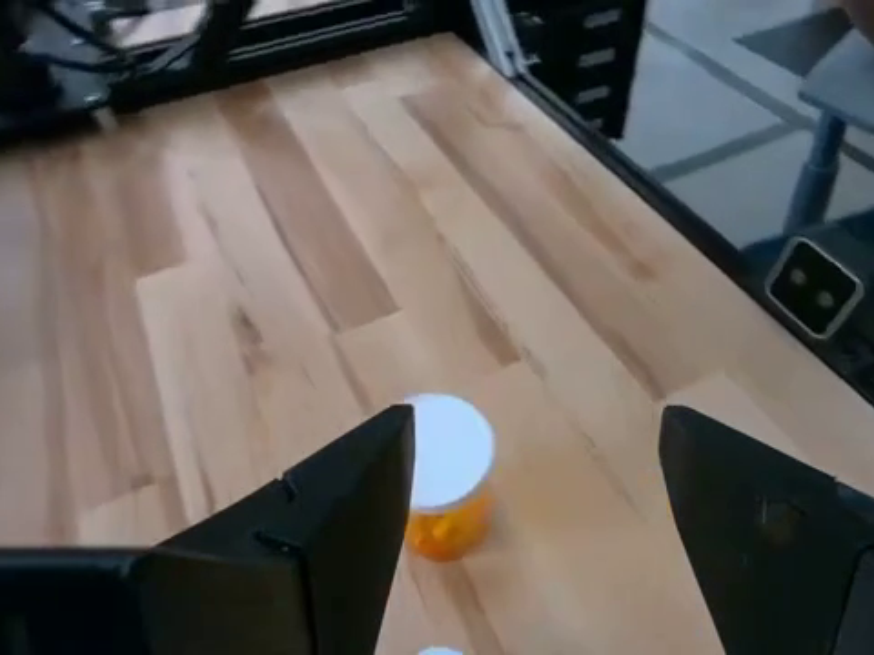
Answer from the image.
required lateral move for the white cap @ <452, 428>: left
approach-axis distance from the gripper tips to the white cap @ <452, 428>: 9 centimeters
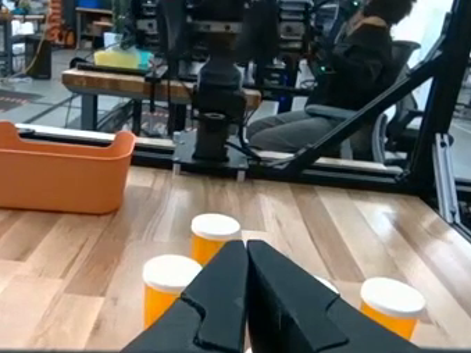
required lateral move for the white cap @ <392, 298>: right
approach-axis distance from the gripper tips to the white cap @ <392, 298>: 19 centimeters
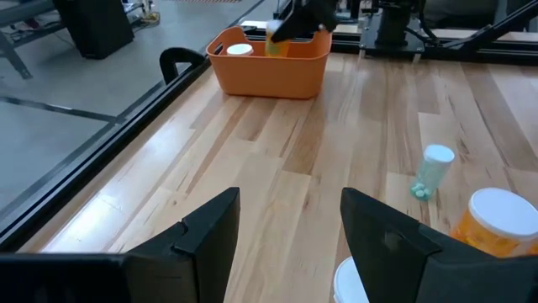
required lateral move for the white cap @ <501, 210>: right
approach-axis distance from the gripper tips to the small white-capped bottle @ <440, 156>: 15 centimeters
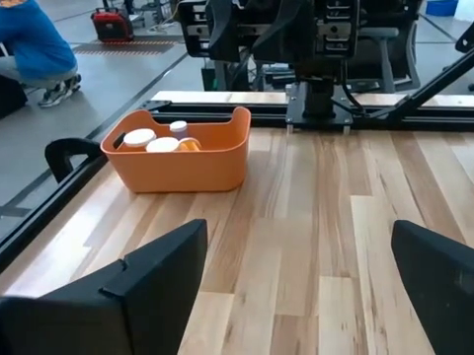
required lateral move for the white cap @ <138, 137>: left
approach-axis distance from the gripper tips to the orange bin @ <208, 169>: 32 centimeters
